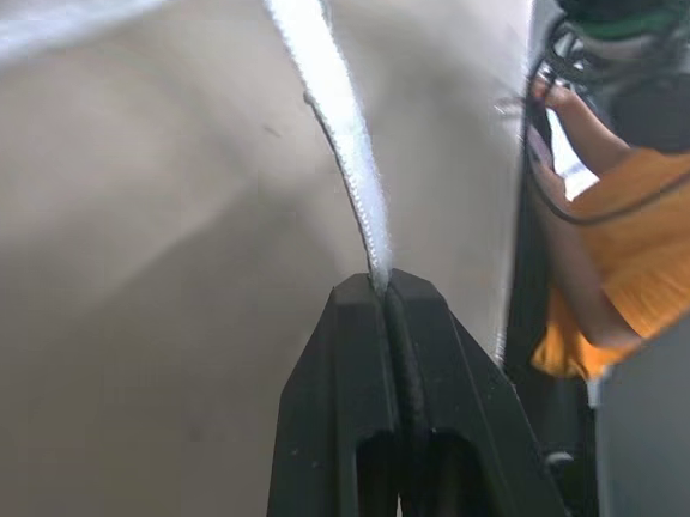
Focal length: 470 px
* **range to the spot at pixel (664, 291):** 744 mm
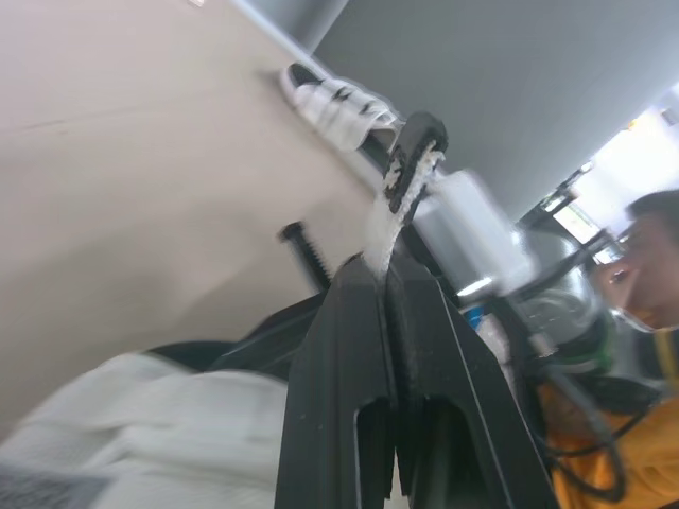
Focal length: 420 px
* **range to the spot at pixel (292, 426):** 57 mm
